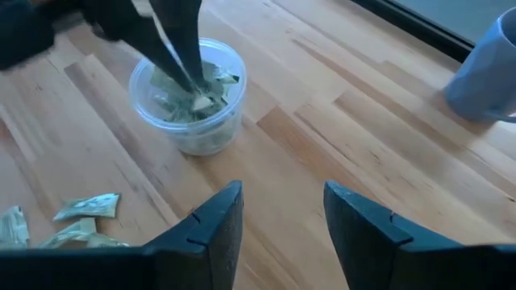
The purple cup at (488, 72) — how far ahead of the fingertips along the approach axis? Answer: 17.7cm.
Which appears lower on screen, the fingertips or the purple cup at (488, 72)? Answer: The fingertips.
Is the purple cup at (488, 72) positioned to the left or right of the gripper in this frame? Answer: Right.
